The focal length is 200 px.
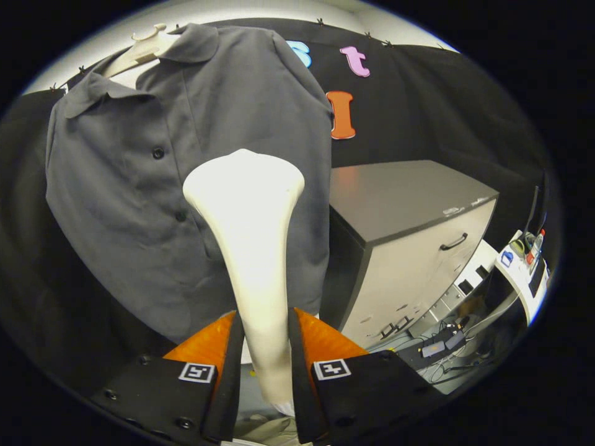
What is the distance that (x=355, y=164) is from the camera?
3.881 ft

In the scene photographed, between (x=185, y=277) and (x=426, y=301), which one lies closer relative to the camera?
(x=185, y=277)

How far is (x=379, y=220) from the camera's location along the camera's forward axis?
305 mm

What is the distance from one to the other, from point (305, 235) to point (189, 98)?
280 mm

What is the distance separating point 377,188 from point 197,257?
0.381 meters

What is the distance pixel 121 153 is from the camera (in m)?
0.172

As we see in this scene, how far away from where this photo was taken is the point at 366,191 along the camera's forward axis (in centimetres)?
39.9

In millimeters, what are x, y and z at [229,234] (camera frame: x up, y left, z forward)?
(-8, 42, 122)

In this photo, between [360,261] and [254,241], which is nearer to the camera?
[254,241]

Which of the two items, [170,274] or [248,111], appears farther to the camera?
[170,274]

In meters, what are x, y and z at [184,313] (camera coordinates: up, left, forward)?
(-0.193, 0.202, 0.296)

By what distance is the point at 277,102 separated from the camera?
22.5 cm

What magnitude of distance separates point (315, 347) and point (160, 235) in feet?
0.850

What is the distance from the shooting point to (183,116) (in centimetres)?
18.9

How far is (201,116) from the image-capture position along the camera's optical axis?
200mm

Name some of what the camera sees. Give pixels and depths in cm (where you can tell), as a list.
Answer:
- cream garment steamer (250,210): 12.5 cm
- grey button-up shirt (142,186): 20.4 cm
- pale hanger (145,48)
- cabinet (408,248): 31.5 cm

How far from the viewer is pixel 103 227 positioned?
0.640ft

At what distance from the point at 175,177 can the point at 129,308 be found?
30.1 cm
